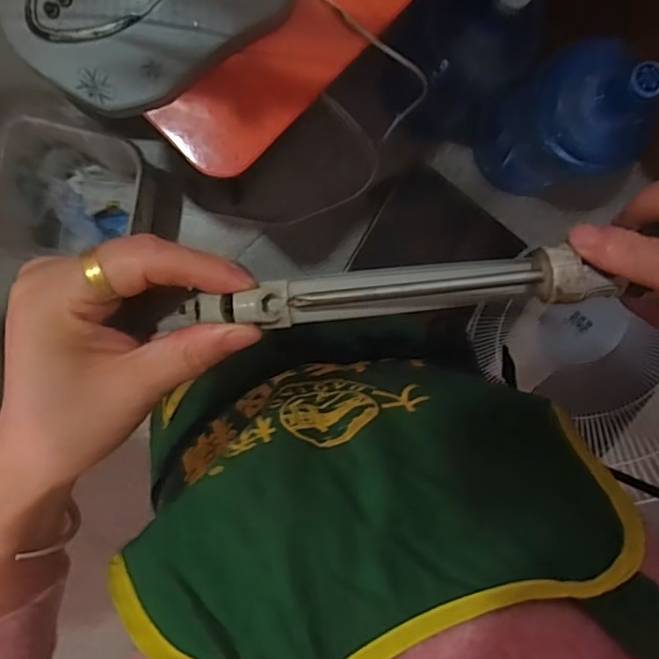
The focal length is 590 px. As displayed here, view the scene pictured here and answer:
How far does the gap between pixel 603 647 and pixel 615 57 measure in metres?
0.996

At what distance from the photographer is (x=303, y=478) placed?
0.294m

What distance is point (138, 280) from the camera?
208 millimetres

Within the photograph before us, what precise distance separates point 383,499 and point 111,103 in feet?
1.828

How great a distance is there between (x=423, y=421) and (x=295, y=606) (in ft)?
0.478

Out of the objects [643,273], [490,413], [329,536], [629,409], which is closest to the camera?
[643,273]

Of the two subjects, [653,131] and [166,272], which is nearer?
[166,272]

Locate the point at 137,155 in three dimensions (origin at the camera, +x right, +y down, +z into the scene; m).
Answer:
(-0.339, -0.306, 1.038)

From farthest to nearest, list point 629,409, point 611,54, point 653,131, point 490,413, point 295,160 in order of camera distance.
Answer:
point 295,160 → point 653,131 → point 611,54 → point 629,409 → point 490,413

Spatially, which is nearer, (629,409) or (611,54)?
(629,409)

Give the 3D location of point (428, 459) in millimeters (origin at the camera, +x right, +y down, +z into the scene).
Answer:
(51, 67, 304)

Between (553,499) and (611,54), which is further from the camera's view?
(611,54)

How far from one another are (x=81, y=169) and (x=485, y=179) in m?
0.844

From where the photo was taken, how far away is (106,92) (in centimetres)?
63.6

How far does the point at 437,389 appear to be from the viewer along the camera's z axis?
0.383 meters

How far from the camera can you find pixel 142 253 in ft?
0.682

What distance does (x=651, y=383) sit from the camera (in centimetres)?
73.7

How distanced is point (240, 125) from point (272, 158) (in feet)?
1.872

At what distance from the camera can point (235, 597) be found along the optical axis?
238 mm

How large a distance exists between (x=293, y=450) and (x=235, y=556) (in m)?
0.076

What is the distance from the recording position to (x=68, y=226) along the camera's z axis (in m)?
1.167

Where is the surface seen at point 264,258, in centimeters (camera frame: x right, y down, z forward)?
(-14.6, -16.0, 132.9)

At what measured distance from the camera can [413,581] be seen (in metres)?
0.235
